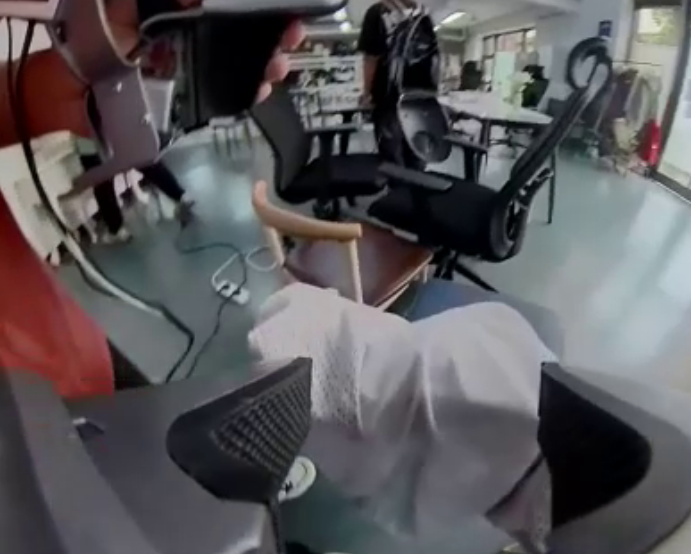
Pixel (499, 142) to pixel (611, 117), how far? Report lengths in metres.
1.84 m
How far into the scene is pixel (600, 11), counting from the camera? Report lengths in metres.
1.65 m
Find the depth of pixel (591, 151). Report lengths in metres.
2.82 m
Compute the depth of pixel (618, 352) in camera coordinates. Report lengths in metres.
0.88 m
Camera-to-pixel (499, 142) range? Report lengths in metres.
3.12 m
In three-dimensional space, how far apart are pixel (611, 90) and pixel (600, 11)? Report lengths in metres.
1.54 m
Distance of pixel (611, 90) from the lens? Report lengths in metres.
1.99 m
